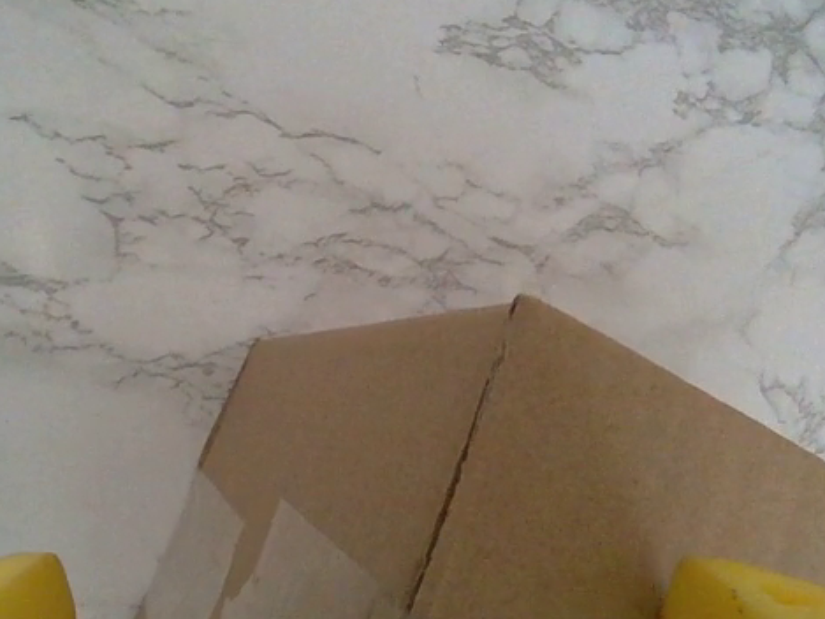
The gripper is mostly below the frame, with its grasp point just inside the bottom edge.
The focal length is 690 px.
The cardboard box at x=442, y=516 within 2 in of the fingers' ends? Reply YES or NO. YES.
